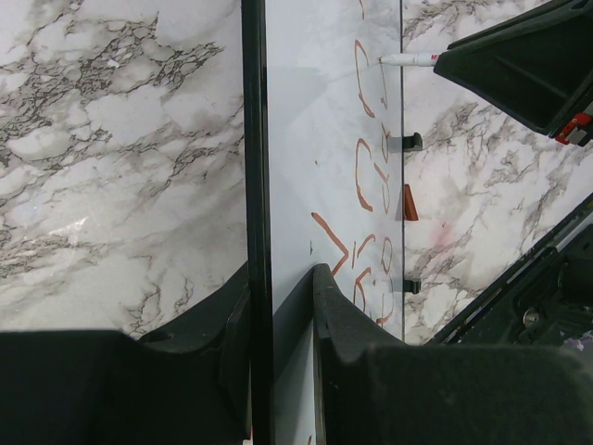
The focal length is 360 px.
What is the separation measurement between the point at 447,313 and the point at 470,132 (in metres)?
0.220

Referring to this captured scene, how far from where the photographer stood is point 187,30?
0.302 metres

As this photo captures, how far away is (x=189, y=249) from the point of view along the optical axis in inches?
12.21

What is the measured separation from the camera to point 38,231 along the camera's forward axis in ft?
0.890

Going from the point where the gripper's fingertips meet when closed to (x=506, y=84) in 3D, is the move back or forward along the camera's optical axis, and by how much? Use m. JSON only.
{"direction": "forward", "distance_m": 0.064}

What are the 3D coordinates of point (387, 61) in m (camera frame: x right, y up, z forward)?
(0.073, 0.135, 0.295)

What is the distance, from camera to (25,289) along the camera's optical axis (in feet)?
0.887

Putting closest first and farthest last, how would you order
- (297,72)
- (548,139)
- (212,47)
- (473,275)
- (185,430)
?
1. (185,430)
2. (297,72)
3. (212,47)
4. (473,275)
5. (548,139)

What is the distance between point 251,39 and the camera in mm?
106

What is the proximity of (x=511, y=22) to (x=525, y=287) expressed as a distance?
0.378m

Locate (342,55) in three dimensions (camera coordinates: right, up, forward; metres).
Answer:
(0.022, 0.088, 0.184)

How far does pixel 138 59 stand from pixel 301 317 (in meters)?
0.265

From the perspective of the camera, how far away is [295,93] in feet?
0.427

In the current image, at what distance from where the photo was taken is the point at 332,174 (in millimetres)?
168

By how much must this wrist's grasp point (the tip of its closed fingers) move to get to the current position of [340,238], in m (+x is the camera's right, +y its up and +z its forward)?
(0.027, 0.013, 0.030)

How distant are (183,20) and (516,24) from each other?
0.247m

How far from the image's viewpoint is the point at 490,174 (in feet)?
1.477

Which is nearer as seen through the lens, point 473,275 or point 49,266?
point 49,266

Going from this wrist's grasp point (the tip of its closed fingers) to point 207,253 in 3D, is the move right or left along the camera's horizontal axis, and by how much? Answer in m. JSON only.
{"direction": "left", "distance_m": 0.073}

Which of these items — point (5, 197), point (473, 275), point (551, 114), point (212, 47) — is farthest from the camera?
point (473, 275)

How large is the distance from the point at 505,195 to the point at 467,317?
0.536 ft

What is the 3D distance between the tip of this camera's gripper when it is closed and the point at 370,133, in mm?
134

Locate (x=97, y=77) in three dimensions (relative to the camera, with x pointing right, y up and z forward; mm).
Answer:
(-157, 116, 280)

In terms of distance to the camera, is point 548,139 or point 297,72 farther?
point 548,139

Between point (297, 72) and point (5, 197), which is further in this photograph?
point (5, 197)

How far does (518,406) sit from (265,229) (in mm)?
83

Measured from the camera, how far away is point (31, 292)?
0.272 metres
